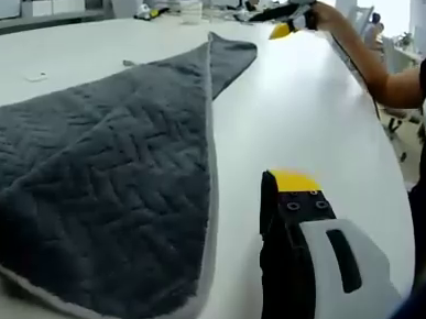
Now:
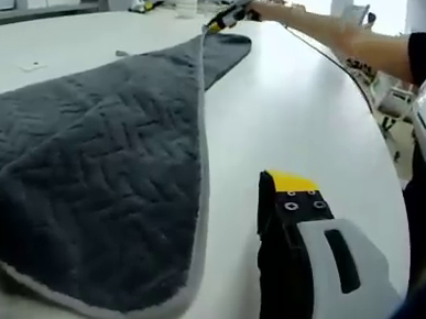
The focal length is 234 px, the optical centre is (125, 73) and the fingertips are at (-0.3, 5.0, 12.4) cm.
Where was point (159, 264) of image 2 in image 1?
[169, 274]
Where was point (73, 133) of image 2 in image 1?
[82, 147]
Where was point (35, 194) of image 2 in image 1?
[45, 208]
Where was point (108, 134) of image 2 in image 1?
[117, 147]
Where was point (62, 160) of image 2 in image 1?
[71, 173]
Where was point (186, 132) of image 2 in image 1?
[194, 143]
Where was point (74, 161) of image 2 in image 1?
[83, 174]
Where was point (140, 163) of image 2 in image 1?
[149, 175]
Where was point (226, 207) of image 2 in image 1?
[234, 215]
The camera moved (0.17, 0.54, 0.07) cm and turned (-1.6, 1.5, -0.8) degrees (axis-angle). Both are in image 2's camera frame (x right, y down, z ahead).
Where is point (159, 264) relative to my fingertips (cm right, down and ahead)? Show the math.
Match in image 1: (169, 274)
Lens distortion: too large to triangulate
Estimated depth ≈ 9.5 cm
Right of the camera ≈ 1.8 cm
Down from the camera ≈ 10.4 cm
Offset = (right, down, depth) - fingertips = (1.8, 10.4, 9.5) - (-0.3, 5.0, 12.4) = (2.1, 5.4, -2.9) cm
Would closing now pinch that exact spot? no
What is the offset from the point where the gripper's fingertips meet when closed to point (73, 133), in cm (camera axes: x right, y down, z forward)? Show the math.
Match in image 1: (82, 147)
Lens distortion: small
Without the rotation = (82, 147) rotated by (1.6, -1.5, 0.8) degrees = (75, 140)
Parallax in y = 140 - 133 = 7 px, too small to triangulate
Estimated depth ≈ 18.7 cm
Right of the camera ≈ -4.3 cm
Down from the camera ≈ 5.0 cm
Offset = (right, down, depth) - fingertips = (-4.3, 5.0, 18.7) - (-0.3, 5.0, 12.4) = (-4.0, 0.0, 6.3) cm
Would closing now pinch that exact spot? no
